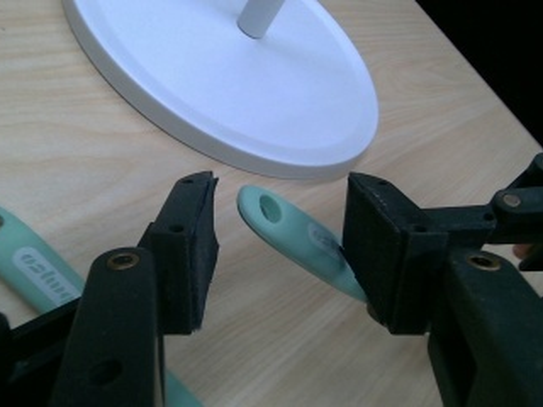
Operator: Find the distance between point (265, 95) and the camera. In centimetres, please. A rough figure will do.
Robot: 20 centimetres
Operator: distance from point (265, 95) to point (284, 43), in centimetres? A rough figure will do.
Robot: 6 centimetres
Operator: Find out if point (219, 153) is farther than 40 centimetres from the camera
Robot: no
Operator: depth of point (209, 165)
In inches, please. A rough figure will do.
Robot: 7 inches
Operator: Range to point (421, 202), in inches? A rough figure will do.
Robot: 10 inches
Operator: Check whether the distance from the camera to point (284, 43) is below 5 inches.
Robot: no
